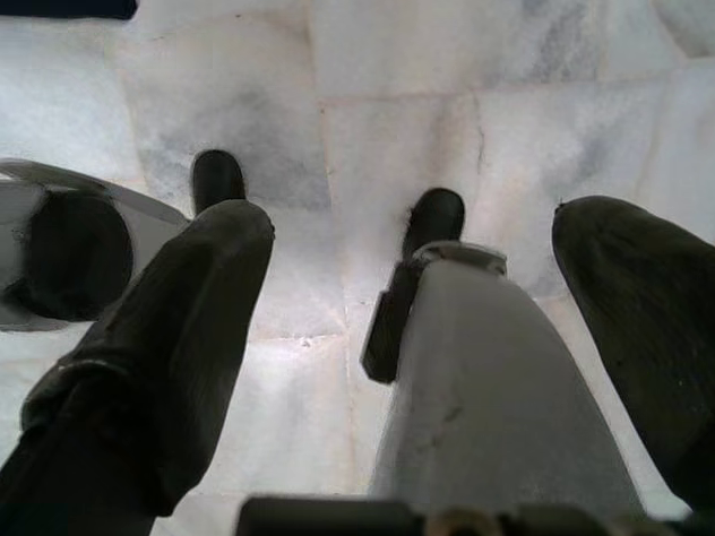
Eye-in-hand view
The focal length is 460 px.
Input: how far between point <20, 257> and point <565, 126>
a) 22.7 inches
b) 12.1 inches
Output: a) 22.7 inches
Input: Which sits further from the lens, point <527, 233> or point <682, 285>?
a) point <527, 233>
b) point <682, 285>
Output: a) point <527, 233>
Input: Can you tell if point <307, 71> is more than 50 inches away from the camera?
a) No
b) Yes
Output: a) No
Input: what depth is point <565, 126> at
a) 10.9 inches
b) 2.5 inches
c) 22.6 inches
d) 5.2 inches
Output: c) 22.6 inches
